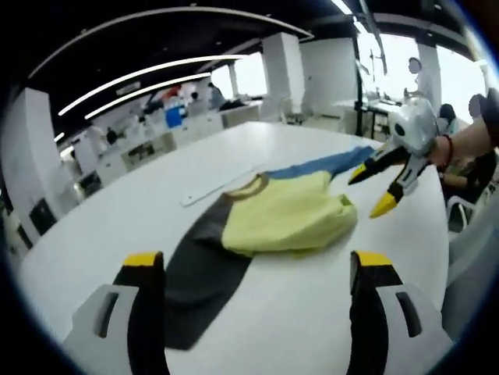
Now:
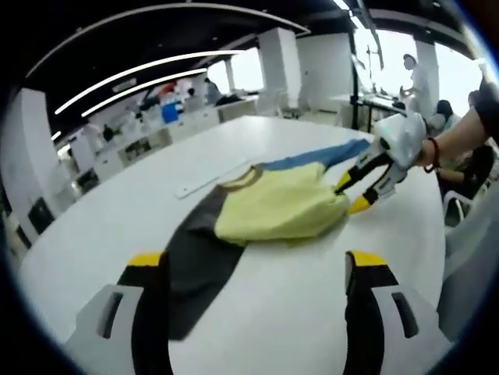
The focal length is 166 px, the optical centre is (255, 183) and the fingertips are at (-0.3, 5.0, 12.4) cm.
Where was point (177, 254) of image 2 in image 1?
[182, 263]
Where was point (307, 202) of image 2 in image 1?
[315, 212]
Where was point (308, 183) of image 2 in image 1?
[315, 192]
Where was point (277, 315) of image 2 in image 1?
[284, 325]
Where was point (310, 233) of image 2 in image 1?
[318, 243]
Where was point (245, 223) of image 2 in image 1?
[252, 233]
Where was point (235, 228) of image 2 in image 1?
[242, 238]
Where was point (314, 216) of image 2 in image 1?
[322, 227]
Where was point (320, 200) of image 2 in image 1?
[328, 210]
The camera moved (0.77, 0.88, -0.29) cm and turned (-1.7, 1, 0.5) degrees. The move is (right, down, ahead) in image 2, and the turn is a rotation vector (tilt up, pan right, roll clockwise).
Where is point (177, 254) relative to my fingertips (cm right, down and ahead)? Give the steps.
Same point in image 1: (182, 263)
Lens distortion: too large to triangulate
Depth by eye ~ 24.7 cm
Right of the camera ~ -13.7 cm
Down from the camera ~ 12.2 cm
From the fingertips = (right, down, depth) - fingertips = (-13.7, 12.2, 24.7) - (-0.3, 5.0, 12.4) = (-13.4, 7.2, 12.3) cm
Would closing now pinch that exact spot? no
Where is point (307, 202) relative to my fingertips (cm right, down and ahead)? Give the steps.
Same point in image 1: (315, 212)
Lens distortion: small
With the camera's turn undone = (315, 212) rotated by (1.7, -1, -0.5) degrees = (312, 206)
Shift in x = 312 - 307 = 5 px, too small to triangulate
Depth by eye ~ 24.8 cm
Right of the camera ~ 8.0 cm
Down from the camera ~ 2.9 cm
From the fingertips = (right, down, depth) - fingertips = (8.0, 2.9, 24.8) - (-0.3, 5.0, 12.4) = (8.3, -2.1, 12.4) cm
Would closing now pinch that exact spot? no
